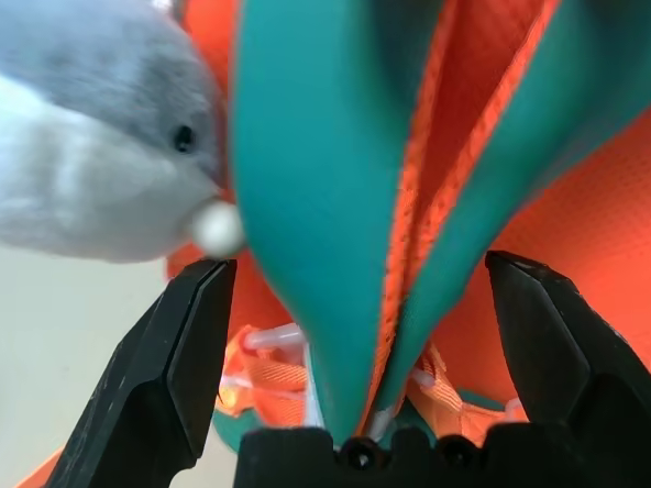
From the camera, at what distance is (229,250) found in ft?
0.362

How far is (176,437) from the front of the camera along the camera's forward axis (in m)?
0.084

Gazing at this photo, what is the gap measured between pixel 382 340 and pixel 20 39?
0.304ft

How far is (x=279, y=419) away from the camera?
14.8 cm

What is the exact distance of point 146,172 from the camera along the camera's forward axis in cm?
9.2

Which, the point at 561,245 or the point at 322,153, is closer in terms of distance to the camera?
the point at 322,153

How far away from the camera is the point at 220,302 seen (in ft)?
0.365

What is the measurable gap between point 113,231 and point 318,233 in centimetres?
4.5

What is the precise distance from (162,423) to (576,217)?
5.28 inches

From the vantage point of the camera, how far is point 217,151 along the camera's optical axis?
0.105 m

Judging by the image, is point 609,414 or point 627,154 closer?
point 609,414

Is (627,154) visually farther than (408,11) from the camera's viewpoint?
Yes

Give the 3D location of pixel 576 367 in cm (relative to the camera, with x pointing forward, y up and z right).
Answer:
(8.1, -2.3, 4.7)

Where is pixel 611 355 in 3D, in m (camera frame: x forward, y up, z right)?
(0.079, -0.021, 0.053)

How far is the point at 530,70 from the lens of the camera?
88 millimetres

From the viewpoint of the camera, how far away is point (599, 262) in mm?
146

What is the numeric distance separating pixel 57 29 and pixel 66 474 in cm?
7.4

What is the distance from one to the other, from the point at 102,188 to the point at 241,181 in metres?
0.029

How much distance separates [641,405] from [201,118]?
101mm

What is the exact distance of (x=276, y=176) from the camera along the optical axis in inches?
3.73

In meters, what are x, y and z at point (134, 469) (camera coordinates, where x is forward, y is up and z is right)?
(0.072, -0.038, -0.032)
